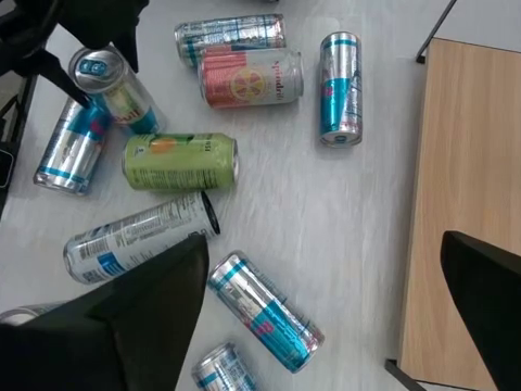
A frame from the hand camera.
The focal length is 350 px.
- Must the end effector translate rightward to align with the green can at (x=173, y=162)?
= No
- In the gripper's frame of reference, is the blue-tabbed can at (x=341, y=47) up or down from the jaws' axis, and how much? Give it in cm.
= up: 7.4
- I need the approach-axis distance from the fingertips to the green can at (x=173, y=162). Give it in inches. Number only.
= 10.8
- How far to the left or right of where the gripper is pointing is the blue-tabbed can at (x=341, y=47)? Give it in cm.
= right: 5.3
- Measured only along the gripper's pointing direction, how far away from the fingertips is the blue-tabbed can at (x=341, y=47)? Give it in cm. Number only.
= 37.5
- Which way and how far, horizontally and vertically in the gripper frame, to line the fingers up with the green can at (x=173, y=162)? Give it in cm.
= left: 13.8, down: 4.6
